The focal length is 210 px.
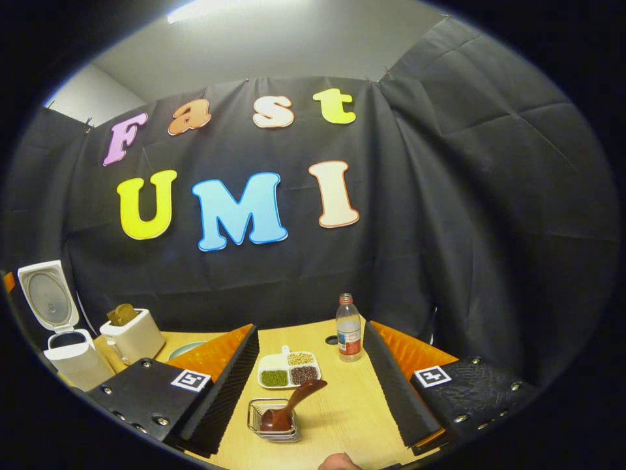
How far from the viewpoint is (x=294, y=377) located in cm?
39.0

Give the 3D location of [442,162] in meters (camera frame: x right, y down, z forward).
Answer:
(0.483, -0.306, 0.635)

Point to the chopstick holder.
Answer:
(273, 418)

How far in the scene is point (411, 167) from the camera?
0.777 m

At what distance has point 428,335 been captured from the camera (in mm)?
659

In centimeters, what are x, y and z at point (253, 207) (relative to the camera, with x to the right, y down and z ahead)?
(-22.9, -11.9, 78.3)

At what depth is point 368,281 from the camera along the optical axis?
2.797 ft

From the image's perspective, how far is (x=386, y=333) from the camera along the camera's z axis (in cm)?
12.1

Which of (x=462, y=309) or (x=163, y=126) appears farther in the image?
(x=163, y=126)

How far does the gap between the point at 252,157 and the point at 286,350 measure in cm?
80.6

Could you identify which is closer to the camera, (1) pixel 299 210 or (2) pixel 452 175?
(2) pixel 452 175

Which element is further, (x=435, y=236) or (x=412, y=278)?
(x=412, y=278)

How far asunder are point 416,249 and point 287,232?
503 mm

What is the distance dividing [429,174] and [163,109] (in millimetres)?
1296

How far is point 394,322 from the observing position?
75.5cm

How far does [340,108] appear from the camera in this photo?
87.5cm

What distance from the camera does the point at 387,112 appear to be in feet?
2.776

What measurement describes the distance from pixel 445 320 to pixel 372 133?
951 millimetres
